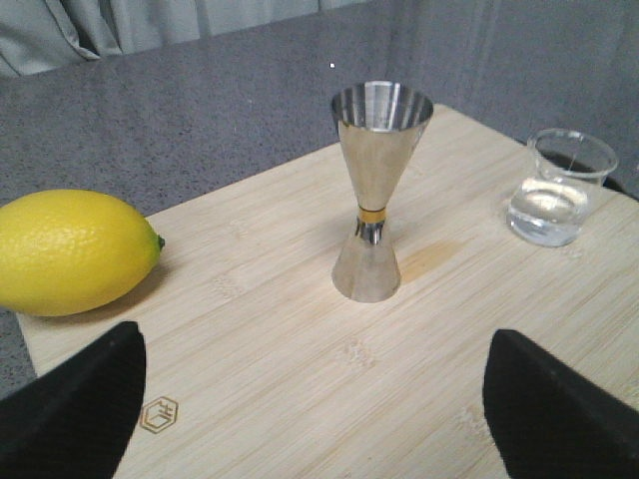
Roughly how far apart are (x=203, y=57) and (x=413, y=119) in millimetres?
433

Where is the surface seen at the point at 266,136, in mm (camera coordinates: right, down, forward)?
(-50, -77, 456)

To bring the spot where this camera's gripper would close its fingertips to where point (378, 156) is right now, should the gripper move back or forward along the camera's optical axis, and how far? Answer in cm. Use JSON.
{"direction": "forward", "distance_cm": 10.4}

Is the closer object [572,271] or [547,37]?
[572,271]

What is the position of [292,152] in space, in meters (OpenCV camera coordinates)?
(-0.025, -0.060, 0.436)

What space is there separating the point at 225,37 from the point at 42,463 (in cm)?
63.8

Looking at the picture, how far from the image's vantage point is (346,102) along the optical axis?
23.1 cm

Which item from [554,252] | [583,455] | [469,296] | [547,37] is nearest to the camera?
[583,455]

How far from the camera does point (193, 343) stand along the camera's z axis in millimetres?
257

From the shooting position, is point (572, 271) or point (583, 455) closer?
point (583, 455)

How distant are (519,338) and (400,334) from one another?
0.533 feet

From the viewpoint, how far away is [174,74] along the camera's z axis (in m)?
0.554

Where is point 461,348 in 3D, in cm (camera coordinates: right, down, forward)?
(7.5, 6.8, 26.0)

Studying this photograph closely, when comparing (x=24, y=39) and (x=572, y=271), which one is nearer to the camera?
(x=572, y=271)

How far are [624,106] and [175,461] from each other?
52.2 cm

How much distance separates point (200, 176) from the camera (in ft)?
1.336

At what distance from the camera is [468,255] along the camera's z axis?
314mm

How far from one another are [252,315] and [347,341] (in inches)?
2.17

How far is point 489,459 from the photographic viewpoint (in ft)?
0.712

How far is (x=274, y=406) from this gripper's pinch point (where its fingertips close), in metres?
0.131

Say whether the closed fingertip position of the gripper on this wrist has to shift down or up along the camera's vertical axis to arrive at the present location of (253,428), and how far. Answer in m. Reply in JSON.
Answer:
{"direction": "down", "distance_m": 0.062}

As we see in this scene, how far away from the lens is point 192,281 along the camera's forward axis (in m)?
0.291

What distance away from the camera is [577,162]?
11.75 inches

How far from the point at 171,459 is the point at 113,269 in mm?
94

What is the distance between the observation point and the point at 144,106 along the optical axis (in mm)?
497

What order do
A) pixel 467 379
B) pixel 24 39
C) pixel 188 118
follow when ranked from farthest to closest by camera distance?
1. pixel 24 39
2. pixel 188 118
3. pixel 467 379

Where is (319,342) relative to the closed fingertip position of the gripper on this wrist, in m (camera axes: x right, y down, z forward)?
(0.000, 0.033, 0.145)
